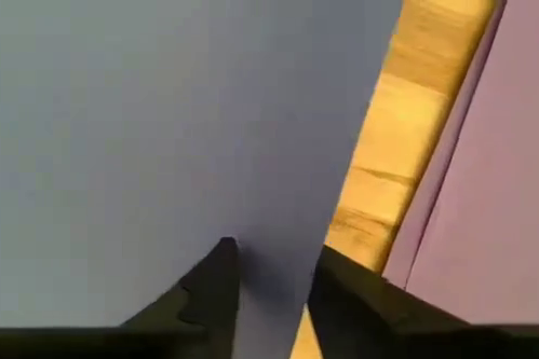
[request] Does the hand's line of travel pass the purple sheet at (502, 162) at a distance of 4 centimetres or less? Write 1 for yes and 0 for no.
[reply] 0
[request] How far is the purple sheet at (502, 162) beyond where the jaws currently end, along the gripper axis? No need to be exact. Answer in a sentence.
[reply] Depth-wise, along the approach, the purple sheet at (502, 162) lies in front of the fingers by 5 centimetres.
